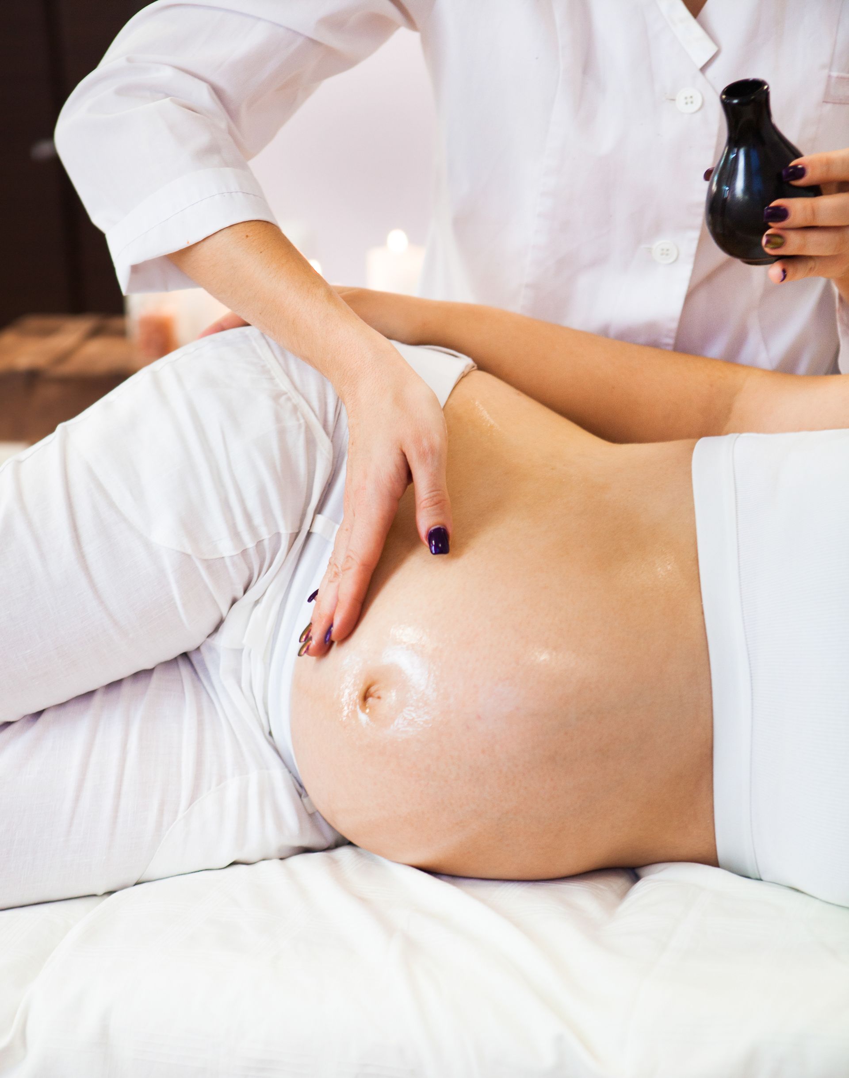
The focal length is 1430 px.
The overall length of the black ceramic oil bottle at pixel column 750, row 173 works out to 12 centimeters.
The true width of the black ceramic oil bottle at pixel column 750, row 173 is 8 centimeters.
